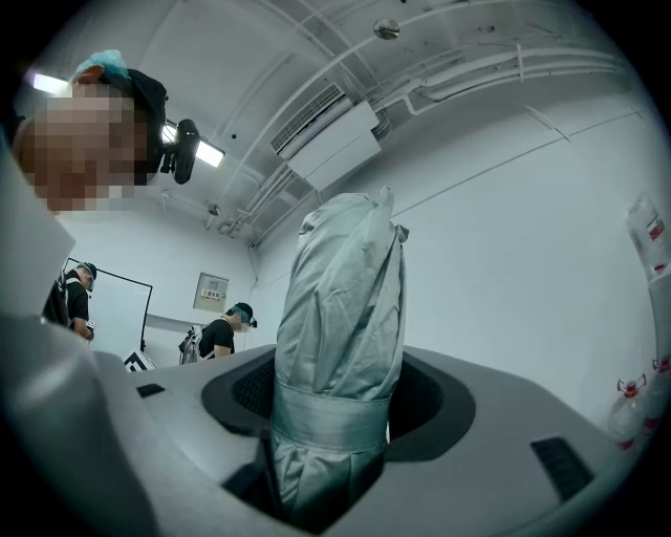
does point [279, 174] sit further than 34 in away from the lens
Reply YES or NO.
YES
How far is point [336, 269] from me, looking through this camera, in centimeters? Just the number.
8
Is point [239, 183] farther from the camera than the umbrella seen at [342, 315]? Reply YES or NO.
YES
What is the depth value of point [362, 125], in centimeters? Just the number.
116
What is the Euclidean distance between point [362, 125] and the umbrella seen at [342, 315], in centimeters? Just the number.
175
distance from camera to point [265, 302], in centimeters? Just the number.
230
